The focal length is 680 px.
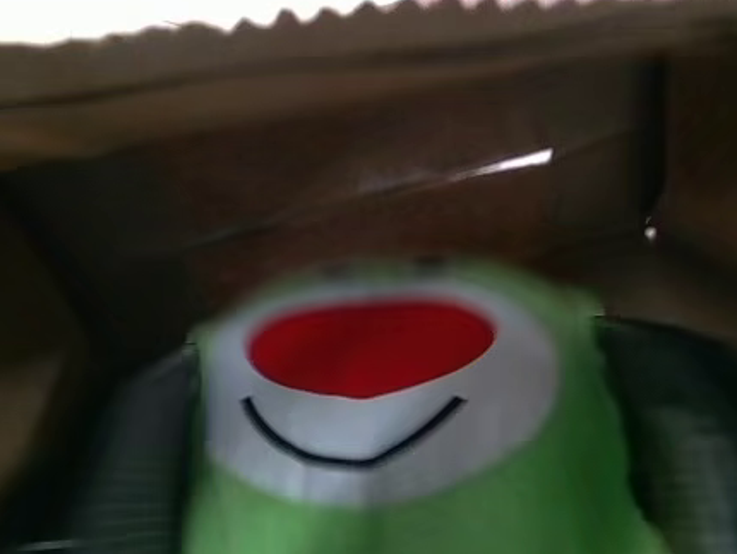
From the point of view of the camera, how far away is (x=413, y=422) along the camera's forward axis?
0.093 m

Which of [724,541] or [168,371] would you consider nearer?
[724,541]

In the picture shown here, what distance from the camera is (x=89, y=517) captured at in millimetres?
66

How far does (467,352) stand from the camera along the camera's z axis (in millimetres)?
104

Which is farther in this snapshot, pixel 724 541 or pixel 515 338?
pixel 515 338

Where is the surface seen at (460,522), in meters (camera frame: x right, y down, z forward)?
(0.012, 0.031, 0.085)

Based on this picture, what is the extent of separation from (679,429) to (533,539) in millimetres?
22

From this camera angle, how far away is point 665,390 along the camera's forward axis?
0.085 meters

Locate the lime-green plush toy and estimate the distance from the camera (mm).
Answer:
[398, 493], 88 mm

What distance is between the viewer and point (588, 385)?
0.096 metres

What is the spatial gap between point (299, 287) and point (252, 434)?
4.3 cm

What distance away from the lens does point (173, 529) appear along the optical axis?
8.3 cm

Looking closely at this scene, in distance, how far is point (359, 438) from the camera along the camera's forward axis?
0.302 ft

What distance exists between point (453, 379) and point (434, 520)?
21mm

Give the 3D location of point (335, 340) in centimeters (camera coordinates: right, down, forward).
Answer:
(-0.5, 1.0, 10.9)

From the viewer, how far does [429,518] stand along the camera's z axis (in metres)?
0.086

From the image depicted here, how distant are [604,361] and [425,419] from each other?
0.090 feet
